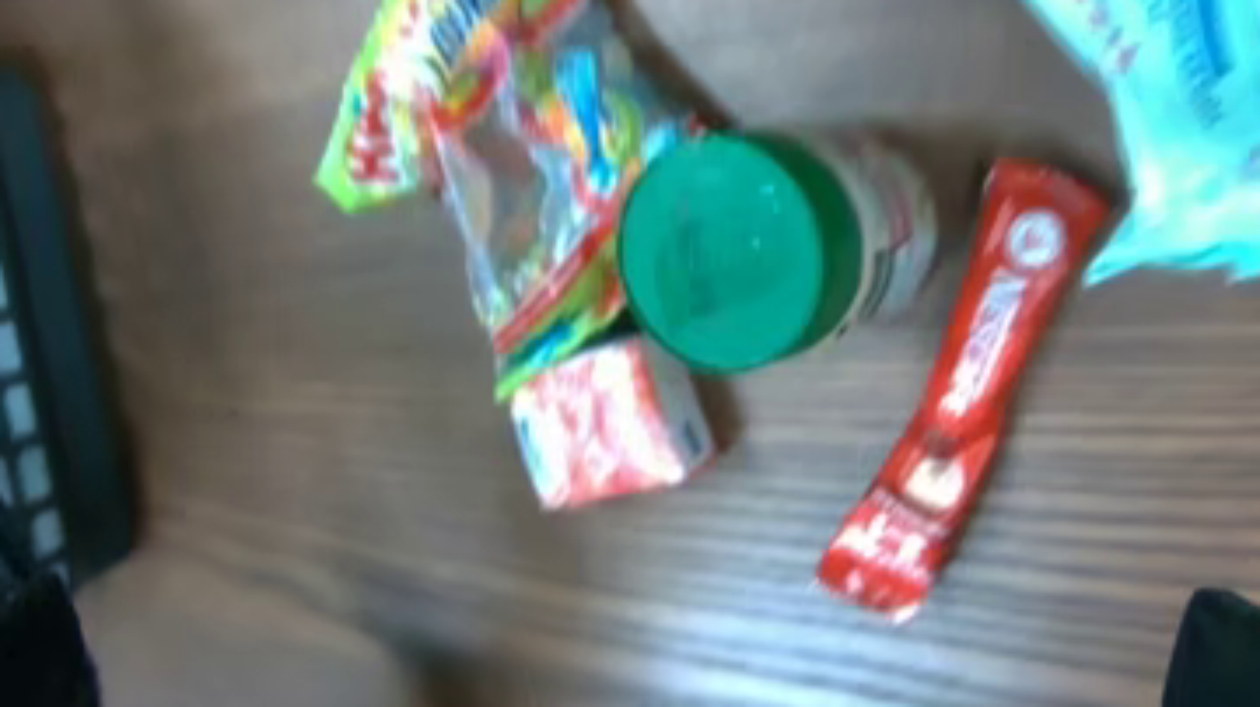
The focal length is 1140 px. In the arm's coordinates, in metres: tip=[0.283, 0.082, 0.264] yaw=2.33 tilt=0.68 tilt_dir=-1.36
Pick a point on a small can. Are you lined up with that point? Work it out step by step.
Small can: at (778, 229)
Going straight down, the gripper lands at: (1175, 276)
Error right in the image ≈ -0.082 m
Error up in the image ≈ 0.015 m
Image right, in the arm's axes = (cos(yaw), sin(yaw)) = (cos(2.33), sin(2.33)) = (-0.688, 0.725)
Image up, in the arm's axes = (-sin(yaw), cos(yaw)) = (-0.725, -0.688)
Move = error right * image right + error up * image up = -0.082 * (-0.688, 0.725) + 0.015 * (-0.725, -0.688) = (0.046, -0.070) m
New position = tip + move = (0.283, 0.082) + (0.046, -0.070) = (0.329, 0.012) m
Distance to move = sqrt(0.046^2 + (-0.070)^2) = 0.084 m
Lined up (within 0.02 m)? 0.084 >= 0.02, so no
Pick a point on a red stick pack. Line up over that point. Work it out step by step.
Red stick pack: at (887, 558)
Going straight down, the gripper lands at: (1175, 276)
Error right in the image ≈ -0.077 m
Error up in the image ≈ -0.094 m
Image right, in the arm's axes = (cos(yaw), sin(yaw)) = (cos(2.33), sin(2.33)) = (-0.688, 0.725)
Image up, in the arm's axes = (-sin(yaw), cos(yaw)) = (-0.725, -0.688)
Move = error right * image right + error up * image up = -0.077 * (-0.688, 0.725) + (-0.094) * (-0.725, -0.688) = (0.121, 0.009) m
New position = tip + move = (0.283, 0.082) + (0.121, 0.009) = (0.404, 0.091) m
Distance to move = sqrt(0.121^2 + 0.009^2) = 0.121 m
Lined up before moving (within 0.02 m)? 0.121 >= 0.02, so no
